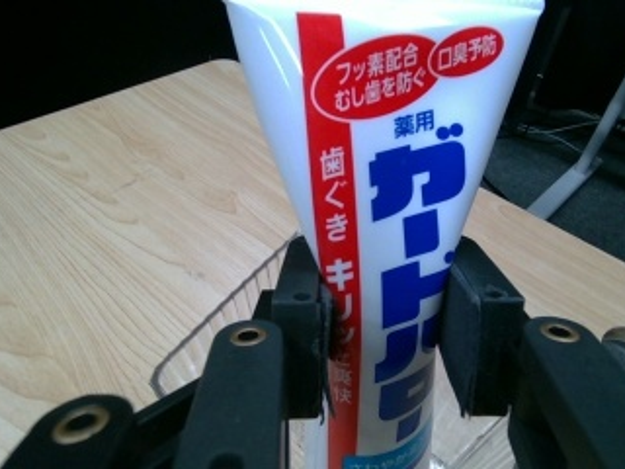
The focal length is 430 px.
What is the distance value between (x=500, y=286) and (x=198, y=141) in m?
0.40

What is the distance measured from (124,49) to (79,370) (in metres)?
0.60

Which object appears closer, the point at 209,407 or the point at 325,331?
the point at 209,407

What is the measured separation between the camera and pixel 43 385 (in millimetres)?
254

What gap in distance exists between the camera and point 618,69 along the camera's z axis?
1552mm

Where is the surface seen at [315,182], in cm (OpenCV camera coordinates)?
(0.1, -0.9, 7.2)

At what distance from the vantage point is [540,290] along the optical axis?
0.997ft

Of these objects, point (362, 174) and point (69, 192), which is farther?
point (69, 192)

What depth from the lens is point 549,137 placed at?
64.09 inches

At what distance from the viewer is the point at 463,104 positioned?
69mm

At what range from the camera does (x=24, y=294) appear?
0.984ft

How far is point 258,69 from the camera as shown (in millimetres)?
69

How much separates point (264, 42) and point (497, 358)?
0.07m

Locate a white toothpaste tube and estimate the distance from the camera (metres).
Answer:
[375, 165], 0.071 metres

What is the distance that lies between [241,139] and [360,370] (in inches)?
14.79

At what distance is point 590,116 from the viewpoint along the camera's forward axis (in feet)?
5.51

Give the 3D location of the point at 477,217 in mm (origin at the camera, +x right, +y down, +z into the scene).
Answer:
(143, -14, 357)

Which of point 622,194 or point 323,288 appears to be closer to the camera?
point 323,288
